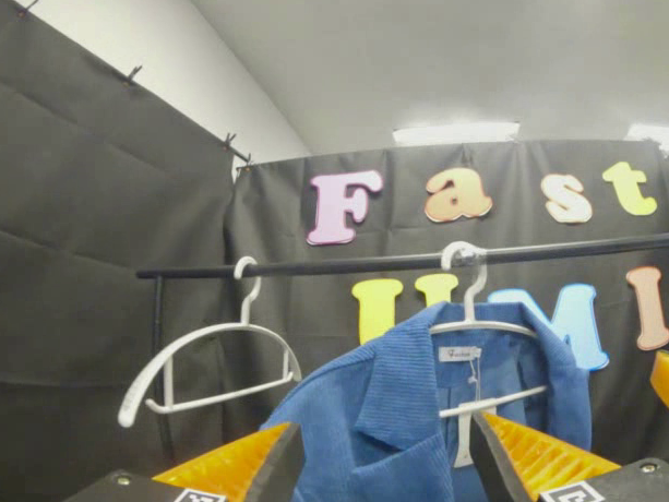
[request] Say whether the single blue jacket at (374,469) sits closer to the lens than the surface at (252,474) does.
[reply] no
[request] Compute the depth of the surface at (322,83) in camera coordinates. Report lengths in centimetres.
[reply] 265.1
[request] Estimate depth: the surface at (542,453). Report lengths in centimetres.
[reply] 8.9
[request] Check whether the distance from the camera to the surface at (343,421) is below 70 cm.
[reply] yes
[request] Say how far the surface at (279,104) is from the single blue jacket at (374,469). Report lengths in centimetres.
[reply] 331.0
[request] Which lies at the greater depth: the surface at (279,104) or the surface at (291,48)?
[reply] surface at (279,104)
